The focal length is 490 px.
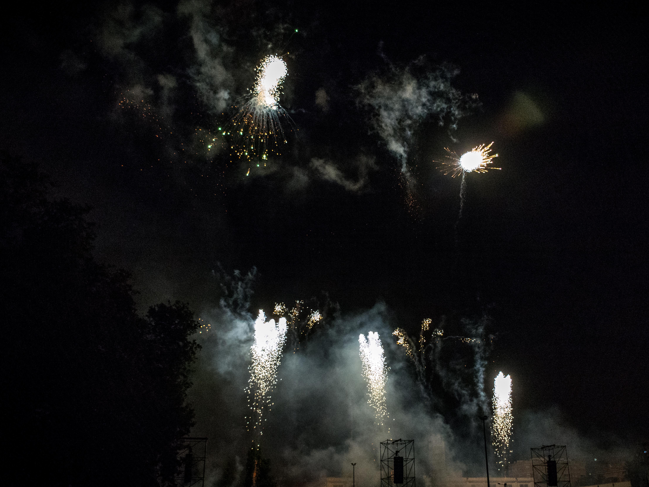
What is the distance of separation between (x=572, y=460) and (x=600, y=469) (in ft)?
15.5

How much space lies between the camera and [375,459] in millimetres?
62580

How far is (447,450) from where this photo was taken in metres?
68.7

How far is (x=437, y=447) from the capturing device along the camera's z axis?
218 ft

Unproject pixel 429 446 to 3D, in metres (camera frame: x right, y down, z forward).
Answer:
(14.37, 27.96, 66.27)

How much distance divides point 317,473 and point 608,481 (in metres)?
38.0

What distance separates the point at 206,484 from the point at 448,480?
34.1m

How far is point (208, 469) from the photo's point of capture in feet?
231

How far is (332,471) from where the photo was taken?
65.8m

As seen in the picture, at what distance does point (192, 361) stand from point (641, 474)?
60677mm

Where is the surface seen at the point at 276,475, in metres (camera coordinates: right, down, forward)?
(-6.45, 31.47, 67.26)

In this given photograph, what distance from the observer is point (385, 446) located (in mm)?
50600

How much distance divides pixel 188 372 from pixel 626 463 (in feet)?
205

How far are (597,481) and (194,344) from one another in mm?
61695

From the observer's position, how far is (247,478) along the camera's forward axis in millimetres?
67351

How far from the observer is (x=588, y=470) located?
68867 mm

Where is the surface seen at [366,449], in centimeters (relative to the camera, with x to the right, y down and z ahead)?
(553, 2722, 6430)

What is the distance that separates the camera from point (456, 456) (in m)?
69.9
